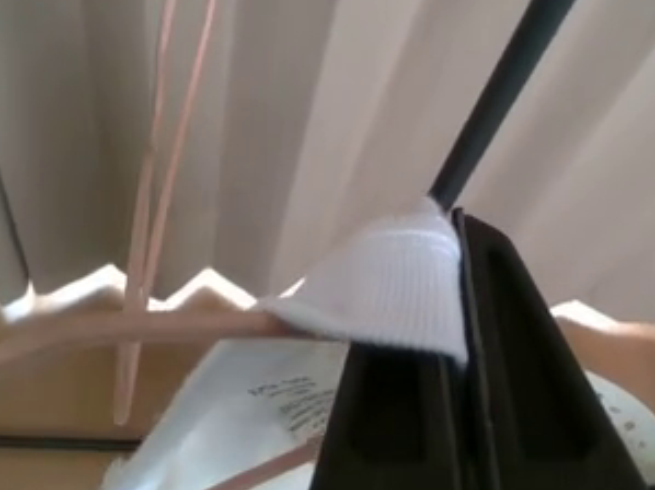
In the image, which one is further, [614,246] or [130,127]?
[614,246]

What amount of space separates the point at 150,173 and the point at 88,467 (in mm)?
514

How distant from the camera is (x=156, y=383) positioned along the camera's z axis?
1.289m

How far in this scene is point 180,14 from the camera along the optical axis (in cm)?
84.6

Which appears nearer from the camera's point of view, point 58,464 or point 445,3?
point 445,3

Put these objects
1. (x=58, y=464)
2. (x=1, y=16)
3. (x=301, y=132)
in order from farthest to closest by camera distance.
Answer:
(x=58, y=464) → (x=301, y=132) → (x=1, y=16)

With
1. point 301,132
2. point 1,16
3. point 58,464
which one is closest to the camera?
point 1,16

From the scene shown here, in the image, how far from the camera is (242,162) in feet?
3.536

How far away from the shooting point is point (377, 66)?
908mm

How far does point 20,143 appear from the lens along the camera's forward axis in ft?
3.208

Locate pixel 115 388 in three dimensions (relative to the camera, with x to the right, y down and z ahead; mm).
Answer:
(-366, 250, 1267)

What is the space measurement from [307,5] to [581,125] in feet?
1.366

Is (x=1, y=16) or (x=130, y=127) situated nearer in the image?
(x=1, y=16)

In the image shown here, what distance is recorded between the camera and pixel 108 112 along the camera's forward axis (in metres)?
0.986

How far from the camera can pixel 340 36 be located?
83.7 centimetres

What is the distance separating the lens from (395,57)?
0.909 meters

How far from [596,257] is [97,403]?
3.011 ft

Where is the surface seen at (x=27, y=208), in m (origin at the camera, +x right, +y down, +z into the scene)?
(-0.439, -0.052, 1.095)

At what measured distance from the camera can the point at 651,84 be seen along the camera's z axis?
2.950 ft

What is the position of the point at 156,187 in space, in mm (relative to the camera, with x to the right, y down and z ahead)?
(-250, -85, 1085)

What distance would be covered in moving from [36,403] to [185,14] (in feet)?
2.397

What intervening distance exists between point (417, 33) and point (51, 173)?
55.4cm

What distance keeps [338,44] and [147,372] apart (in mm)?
725
